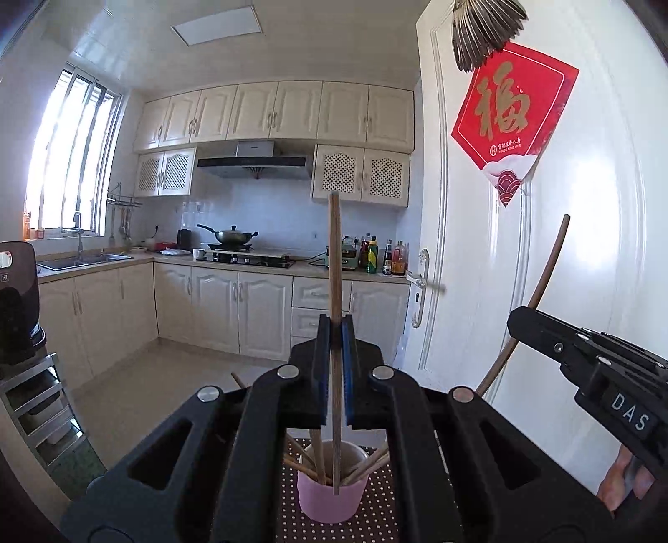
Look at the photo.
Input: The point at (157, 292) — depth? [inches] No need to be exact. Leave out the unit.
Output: 67
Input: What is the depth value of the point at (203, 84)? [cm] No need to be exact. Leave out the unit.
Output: 166
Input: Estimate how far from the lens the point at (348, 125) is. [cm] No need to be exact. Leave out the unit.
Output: 174
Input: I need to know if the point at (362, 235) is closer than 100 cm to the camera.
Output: nope
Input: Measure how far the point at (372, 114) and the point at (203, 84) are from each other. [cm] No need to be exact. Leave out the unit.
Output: 149
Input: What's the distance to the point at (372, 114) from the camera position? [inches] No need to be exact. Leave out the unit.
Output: 68
